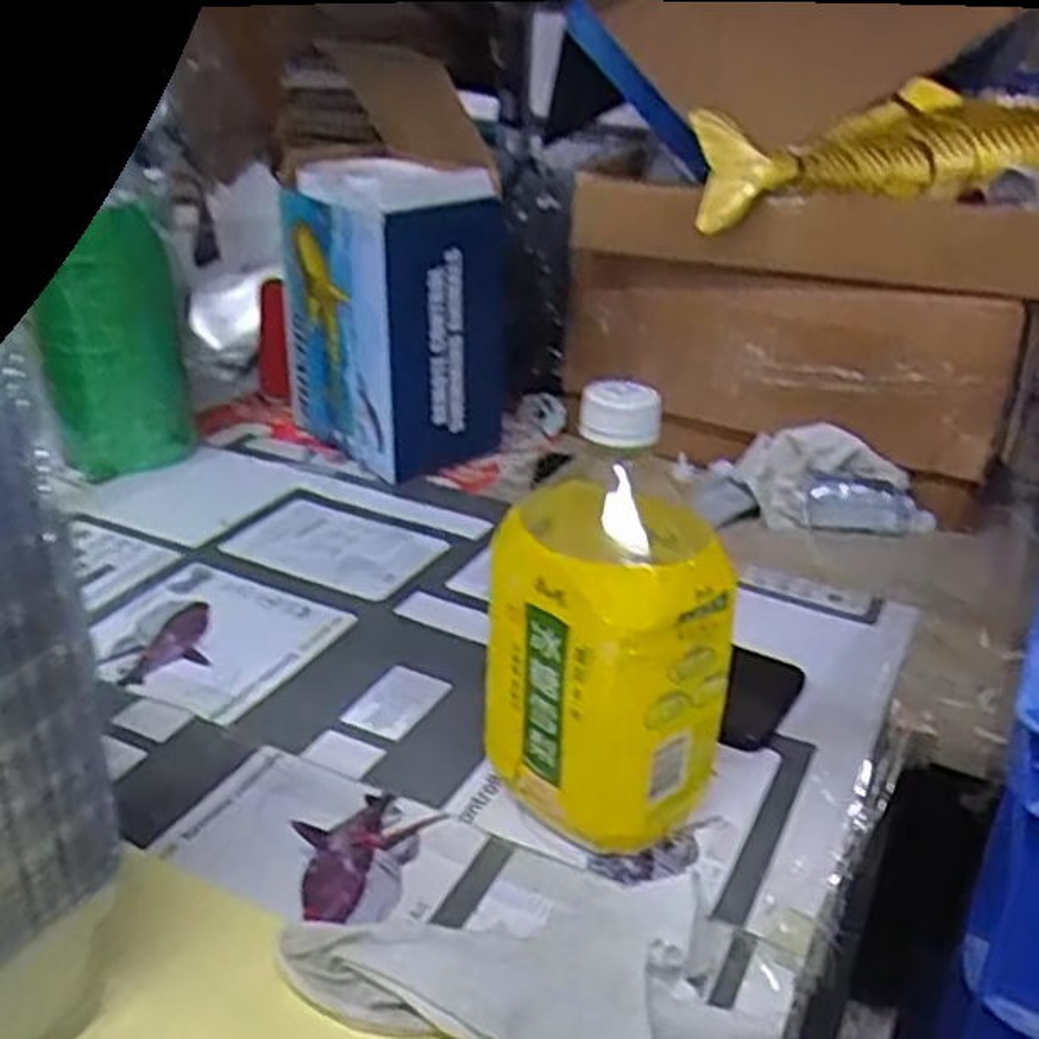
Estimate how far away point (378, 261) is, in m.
0.762
